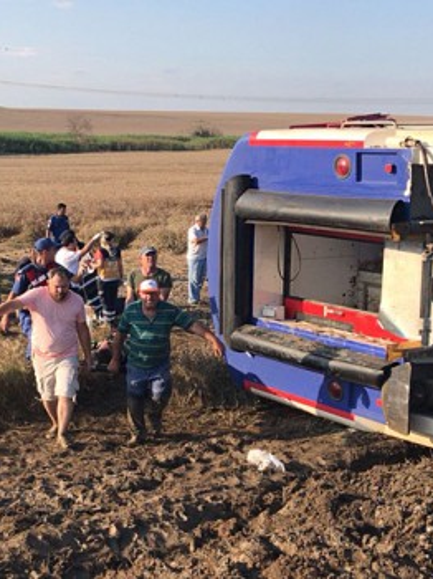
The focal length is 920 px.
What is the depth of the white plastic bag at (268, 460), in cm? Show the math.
Edges: (245, 457), (285, 467)
Physical size: about 27.8 cm
Size in the image = sqrt((285 - 245)^2 + (467 - 457)^2) = 41 px
Depth = focal length * physical size / size in the image = 920 * 27.8 / 41 = 623.8 cm
